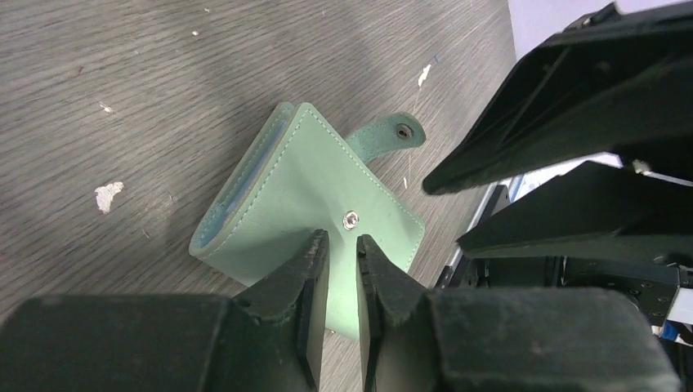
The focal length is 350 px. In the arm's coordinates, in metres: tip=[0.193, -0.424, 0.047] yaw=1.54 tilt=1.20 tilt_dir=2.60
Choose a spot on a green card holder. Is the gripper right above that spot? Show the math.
Green card holder: pixel (301, 187)
Going straight down, the gripper lands at: (331, 240)
Error right in the image: about -0.019 m
Error up in the image: about 0.021 m
Image right, in the arm's axes = (cos(yaw), sin(yaw)) = (cos(1.54), sin(1.54)) = (0.031, 1.000)
Image up, in the arm's axes = (-sin(yaw), cos(yaw)) = (-1.000, 0.031)
Move = error right * image right + error up * image up = -0.019 * (0.031, 1.000) + 0.021 * (-1.000, 0.031) = (-0.022, -0.018) m
Target = tip + move = (0.193, -0.424) + (-0.022, -0.018) = (0.171, -0.442) m
Length of the move = sqrt((-0.022)^2 + (-0.018)^2) = 0.028 m
Lined up (within 0.02 m)? 0.028 >= 0.02, so no
